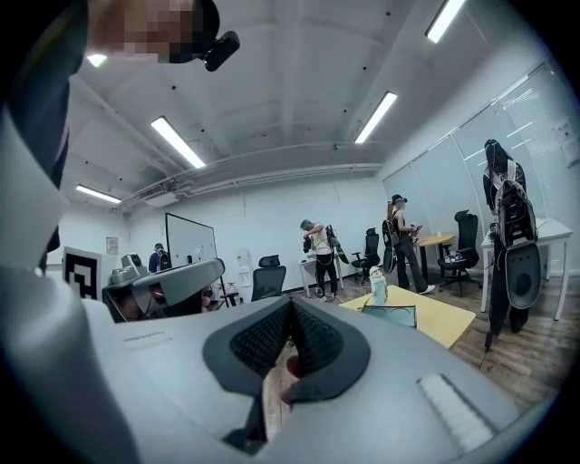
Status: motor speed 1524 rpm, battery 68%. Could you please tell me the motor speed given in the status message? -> The motor speed is 1524 rpm.
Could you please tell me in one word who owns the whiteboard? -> Unknown
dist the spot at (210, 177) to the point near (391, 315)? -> 3.91 m
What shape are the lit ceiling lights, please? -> Long, thin rectangles
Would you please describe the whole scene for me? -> This is a wide, fisheye view of a bright white room with a wood-look floor and long ceiling lights, seen over a gripper with dark jaws. Several people are standing around the room, some wearing gear on their backs, among tables and black office chairs. A whiteboard stands towards the left, and someone is very close to the camera at the upper left.
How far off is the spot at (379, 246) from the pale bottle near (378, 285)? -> 3.00 m
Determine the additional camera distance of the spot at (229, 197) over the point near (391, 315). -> 2.65 m
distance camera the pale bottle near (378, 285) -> 0.59 m
